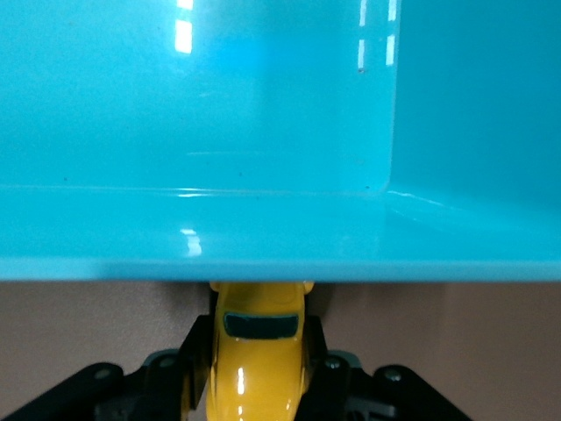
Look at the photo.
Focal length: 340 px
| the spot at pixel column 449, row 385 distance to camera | 18 cm |
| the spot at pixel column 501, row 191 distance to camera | 10 cm |
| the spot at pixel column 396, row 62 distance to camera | 16 cm |
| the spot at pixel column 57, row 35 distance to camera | 15 cm |
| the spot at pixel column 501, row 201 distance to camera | 10 cm |
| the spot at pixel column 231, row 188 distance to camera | 16 cm |
